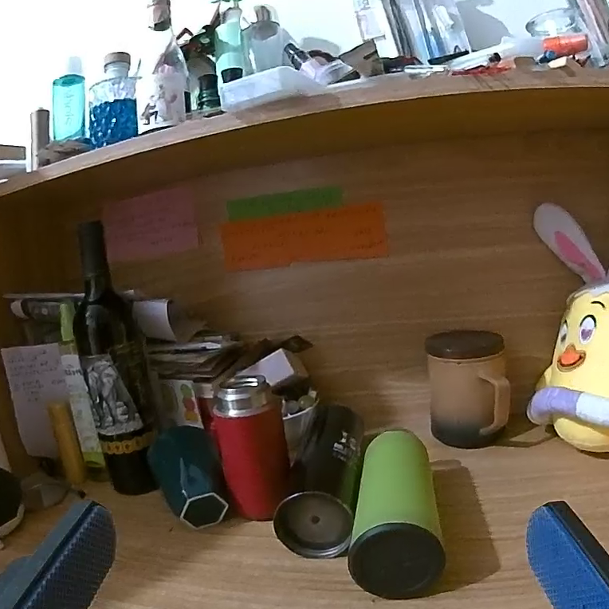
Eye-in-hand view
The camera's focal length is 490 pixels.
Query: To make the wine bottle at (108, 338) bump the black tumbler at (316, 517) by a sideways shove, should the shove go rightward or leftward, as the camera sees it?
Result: Rightward.
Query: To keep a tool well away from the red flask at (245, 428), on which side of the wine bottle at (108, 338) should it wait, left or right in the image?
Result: Left.
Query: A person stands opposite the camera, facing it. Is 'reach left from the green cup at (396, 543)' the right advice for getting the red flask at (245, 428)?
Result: No.
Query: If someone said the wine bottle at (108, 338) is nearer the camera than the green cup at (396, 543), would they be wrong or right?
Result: Wrong.
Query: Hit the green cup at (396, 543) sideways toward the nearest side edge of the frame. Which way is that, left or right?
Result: Right.
